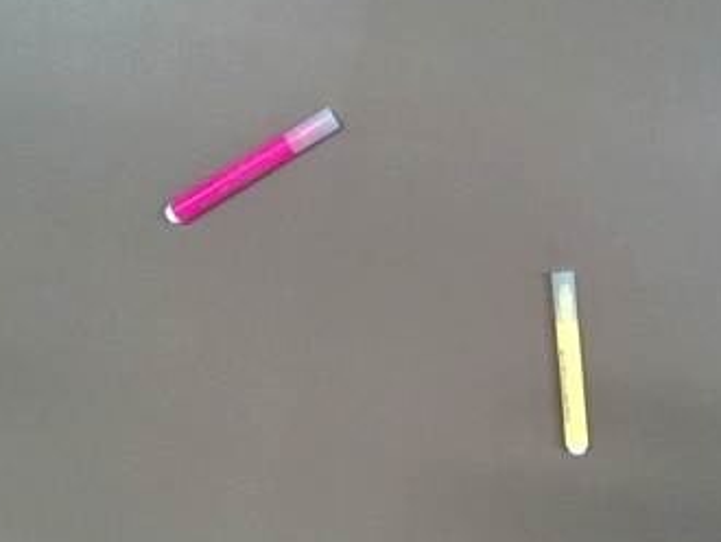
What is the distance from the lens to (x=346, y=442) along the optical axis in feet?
2.017

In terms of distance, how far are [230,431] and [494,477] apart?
0.643 feet

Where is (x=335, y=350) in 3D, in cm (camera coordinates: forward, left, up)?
(60.4, 1.7, -5.7)

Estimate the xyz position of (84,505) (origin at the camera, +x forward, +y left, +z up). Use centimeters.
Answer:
(63.0, 20.5, -17.5)

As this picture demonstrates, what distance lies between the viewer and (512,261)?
58.9 centimetres

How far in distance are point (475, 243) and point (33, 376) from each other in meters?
0.331

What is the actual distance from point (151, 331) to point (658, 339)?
1.184 ft

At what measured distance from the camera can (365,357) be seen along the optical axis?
604mm

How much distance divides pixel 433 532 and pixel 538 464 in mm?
93

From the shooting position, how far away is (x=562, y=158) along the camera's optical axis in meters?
0.577

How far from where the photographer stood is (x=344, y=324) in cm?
60.1

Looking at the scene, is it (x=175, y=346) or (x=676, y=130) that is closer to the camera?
(x=676, y=130)

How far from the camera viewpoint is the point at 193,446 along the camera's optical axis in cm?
62.0

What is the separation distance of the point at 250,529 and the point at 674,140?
0.413 metres

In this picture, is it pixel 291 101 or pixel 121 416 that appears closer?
pixel 291 101

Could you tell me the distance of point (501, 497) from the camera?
2.024 feet

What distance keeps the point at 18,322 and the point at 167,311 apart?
10.7 cm

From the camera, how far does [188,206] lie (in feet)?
1.928

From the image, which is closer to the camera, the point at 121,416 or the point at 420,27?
the point at 420,27

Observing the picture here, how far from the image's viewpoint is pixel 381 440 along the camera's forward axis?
614 mm

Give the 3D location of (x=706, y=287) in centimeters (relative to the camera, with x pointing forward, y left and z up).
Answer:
(58.6, -24.4, -1.2)
